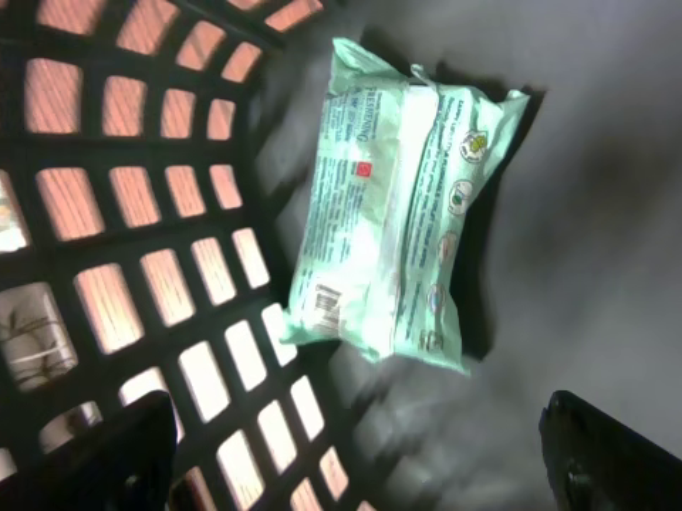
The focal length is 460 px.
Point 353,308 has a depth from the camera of 0.176 m.
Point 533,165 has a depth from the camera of 0.172 m.
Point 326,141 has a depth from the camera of 0.174 m.
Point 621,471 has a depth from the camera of 0.067 m.
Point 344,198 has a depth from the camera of 0.173 m.
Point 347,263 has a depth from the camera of 0.173 m.
